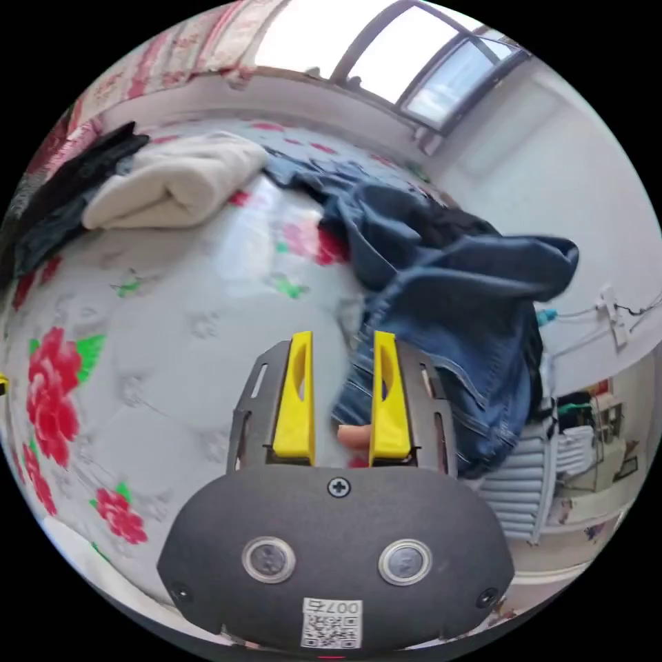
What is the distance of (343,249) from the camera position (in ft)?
1.121

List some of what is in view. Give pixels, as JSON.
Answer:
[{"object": "flowered bed", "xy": [179, 345]}, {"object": "radiator", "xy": [524, 488]}, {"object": "blue jeans", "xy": [448, 290]}, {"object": "folded cream garment", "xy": [172, 183]}]

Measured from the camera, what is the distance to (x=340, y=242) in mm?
343
